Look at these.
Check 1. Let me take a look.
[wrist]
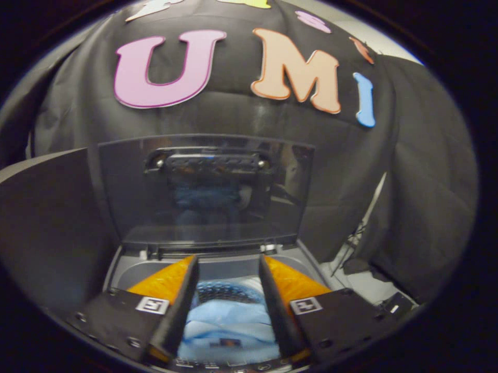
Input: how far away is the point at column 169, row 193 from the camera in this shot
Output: Its depth is about 23.7 centimeters.
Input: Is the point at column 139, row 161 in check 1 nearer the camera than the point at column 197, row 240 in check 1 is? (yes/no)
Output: yes
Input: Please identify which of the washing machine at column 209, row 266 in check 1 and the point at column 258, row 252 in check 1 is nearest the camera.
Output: The washing machine at column 209, row 266 in check 1 sits closer.
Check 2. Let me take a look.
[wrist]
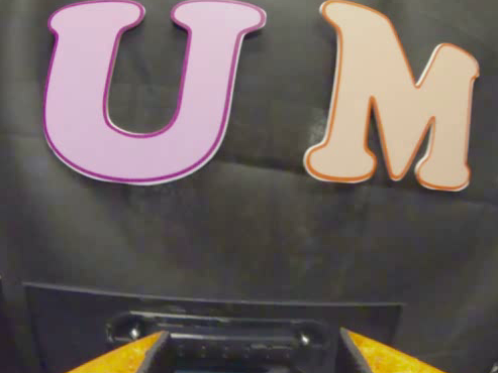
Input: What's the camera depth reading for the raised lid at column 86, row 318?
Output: Depth: 23.0 centimeters.
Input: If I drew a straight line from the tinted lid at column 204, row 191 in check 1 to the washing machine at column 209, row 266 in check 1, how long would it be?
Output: My estimate is 16.0 centimeters.
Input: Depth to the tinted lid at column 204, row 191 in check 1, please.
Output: 25.2 centimeters.
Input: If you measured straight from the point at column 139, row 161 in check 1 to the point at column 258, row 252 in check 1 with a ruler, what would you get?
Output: The distance is about 28.2 centimeters.
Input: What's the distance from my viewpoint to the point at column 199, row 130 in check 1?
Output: Its depth is about 39.8 centimeters.
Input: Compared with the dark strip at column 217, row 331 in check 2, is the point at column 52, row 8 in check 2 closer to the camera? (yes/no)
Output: no
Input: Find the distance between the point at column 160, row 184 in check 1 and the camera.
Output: About 22.8 centimeters from the camera.
